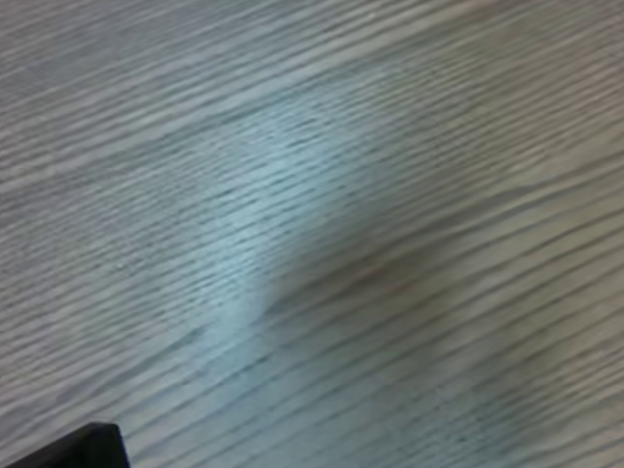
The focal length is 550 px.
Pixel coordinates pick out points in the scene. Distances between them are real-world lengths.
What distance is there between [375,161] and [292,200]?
42 mm

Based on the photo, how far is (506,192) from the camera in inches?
9.88

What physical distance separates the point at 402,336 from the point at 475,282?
4.3 centimetres

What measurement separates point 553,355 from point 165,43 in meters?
0.232

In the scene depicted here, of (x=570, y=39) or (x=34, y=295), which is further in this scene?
(x=34, y=295)

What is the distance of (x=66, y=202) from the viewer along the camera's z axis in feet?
0.860

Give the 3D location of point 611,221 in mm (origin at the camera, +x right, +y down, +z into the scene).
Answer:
(144, -6, 249)

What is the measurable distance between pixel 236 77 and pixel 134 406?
16.0cm

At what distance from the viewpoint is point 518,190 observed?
0.822 ft

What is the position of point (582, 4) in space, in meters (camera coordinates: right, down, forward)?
(0.125, -0.106, 0.244)

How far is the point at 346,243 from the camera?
0.256 metres

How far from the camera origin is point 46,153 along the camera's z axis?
0.261 metres

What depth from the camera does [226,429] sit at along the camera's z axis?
0.265 meters

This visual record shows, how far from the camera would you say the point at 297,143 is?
0.836 feet

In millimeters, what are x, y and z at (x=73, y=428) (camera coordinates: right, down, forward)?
(-111, 91, 269)

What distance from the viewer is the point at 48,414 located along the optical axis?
0.882ft

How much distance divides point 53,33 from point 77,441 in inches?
8.76

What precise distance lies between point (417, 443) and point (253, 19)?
0.696 ft

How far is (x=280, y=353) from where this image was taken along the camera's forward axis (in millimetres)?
261
